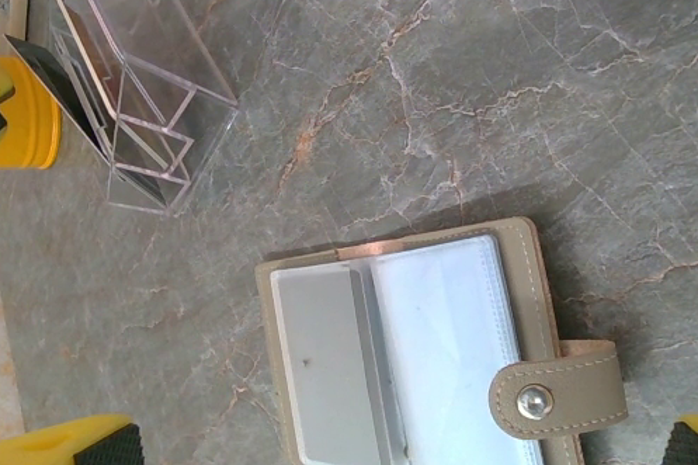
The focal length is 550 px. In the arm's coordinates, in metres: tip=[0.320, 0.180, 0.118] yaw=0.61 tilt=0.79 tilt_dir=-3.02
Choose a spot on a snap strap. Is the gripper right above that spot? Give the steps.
Snap strap: pixel (555, 394)
Where the gripper would land: (621, 318)
Offset right in the image: about -0.006 m
Offset up in the image: about -0.015 m
Image right, in the arm's axes = (cos(yaw), sin(yaw)) = (cos(0.61), sin(0.61)) = (0.820, 0.573)
Image up, in the arm's axes = (-sin(yaw), cos(yaw)) = (-0.573, 0.820)
Move = offset right * image right + offset up * image up = -0.006 * (0.820, 0.573) + (-0.015) * (-0.573, 0.820) = (0.004, -0.016) m
Target = tip + move = (0.320, 0.180) + (0.004, -0.016) = (0.324, 0.164) m
Length of the move = sqrt(0.004^2 + (-0.016)^2) = 0.016 m
Lined up (within 0.02 m)? 0.016 < 0.02, so yes
